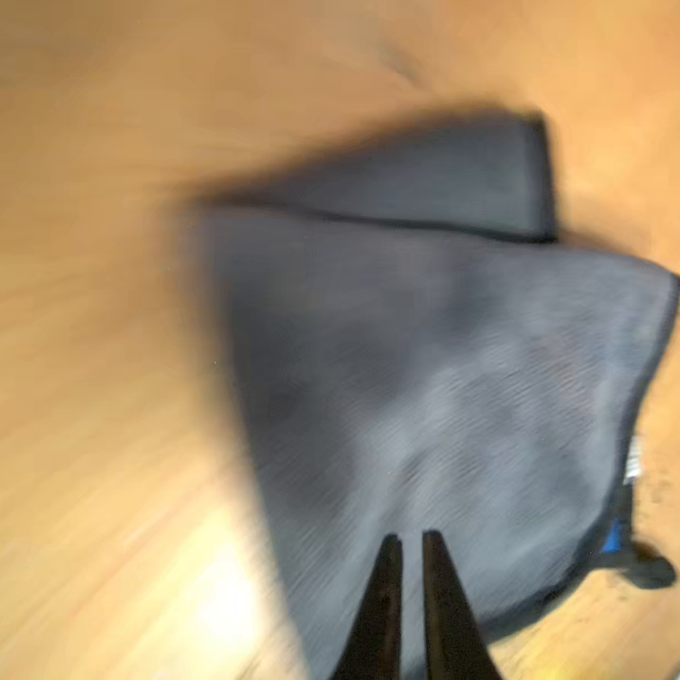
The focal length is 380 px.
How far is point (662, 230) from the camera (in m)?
0.168
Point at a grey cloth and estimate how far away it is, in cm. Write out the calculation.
Position in the image: (440, 352)
Endpoints: (403, 128), (529, 625)
Span in pixels = sqrt((529 - 403)^2 + (625 - 128)^2) = 513 px
Actual span ≈ 19.8 cm
Distance = focal length * actual span / span in pixels = 380 * 19.8 / 513 = 14.7 cm
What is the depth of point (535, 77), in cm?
14.3
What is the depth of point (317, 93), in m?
0.124
